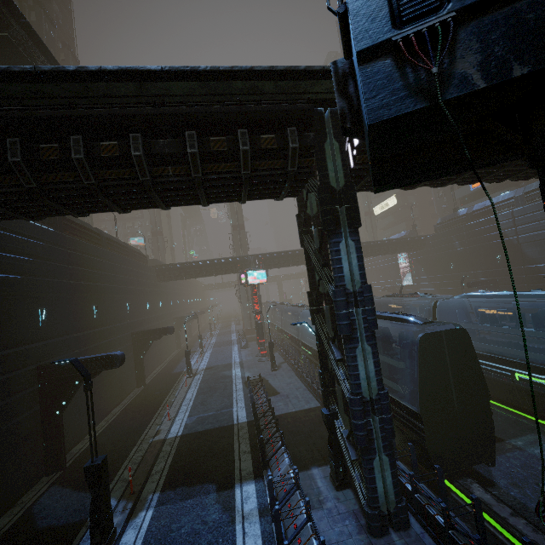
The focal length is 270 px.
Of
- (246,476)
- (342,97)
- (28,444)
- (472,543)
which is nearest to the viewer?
(342,97)

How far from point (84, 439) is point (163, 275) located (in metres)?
22.1

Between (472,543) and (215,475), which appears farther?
(215,475)

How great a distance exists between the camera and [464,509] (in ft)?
29.3

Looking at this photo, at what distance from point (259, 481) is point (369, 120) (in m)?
12.0

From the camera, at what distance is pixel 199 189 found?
25.7 feet

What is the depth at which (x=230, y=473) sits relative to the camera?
10.7 m

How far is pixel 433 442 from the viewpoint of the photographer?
30.1ft

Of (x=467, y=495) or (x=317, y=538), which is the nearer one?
(x=317, y=538)

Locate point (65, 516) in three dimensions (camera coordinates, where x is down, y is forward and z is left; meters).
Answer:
(8.62, 9.63, 7.30)

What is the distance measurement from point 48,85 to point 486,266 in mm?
40425

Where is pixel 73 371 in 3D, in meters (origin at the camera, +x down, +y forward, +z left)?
(4.66, 12.81, 9.35)

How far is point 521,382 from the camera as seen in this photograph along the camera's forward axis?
491 inches

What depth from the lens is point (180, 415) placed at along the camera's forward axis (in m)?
17.1

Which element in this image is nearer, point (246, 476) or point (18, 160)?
point (18, 160)

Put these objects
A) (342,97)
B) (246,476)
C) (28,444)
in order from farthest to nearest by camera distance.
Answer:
(28,444) > (246,476) > (342,97)

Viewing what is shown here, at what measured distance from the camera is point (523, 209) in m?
27.5

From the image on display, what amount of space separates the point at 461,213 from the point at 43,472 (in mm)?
45121

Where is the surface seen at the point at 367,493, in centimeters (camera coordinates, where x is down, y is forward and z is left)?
(601, 741, -258)

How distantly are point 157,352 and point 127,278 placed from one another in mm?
11764

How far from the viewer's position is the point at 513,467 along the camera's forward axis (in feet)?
34.6

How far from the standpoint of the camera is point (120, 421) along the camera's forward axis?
17266 mm

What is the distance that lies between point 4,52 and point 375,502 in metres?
28.5
